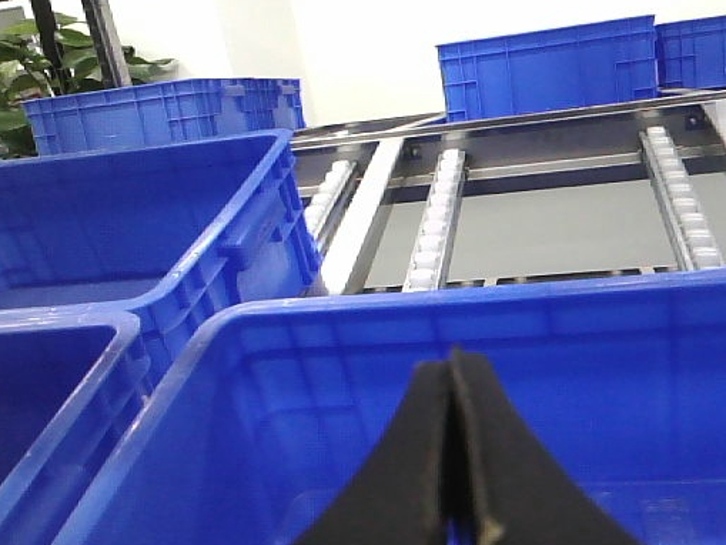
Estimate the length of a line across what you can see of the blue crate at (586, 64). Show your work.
True size ≈ 42.4 cm
Opposite edges: (443, 84), (654, 56)
Size in pixels = √((654 - 443)² + (84 - 56)²) = 213 px
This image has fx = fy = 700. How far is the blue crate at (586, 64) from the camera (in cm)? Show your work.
Distance from the camera = focal length × true size / size in pixels = 700 × 42.4 / 213 = 139.3 cm
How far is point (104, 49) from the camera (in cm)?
204.6
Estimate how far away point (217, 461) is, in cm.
41.9
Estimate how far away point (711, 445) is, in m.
0.454
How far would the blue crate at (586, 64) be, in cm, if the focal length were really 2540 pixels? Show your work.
Distance from the camera = focal length × true size / size in pixels = 2540 × 42.4 / 213 = 505.6 cm
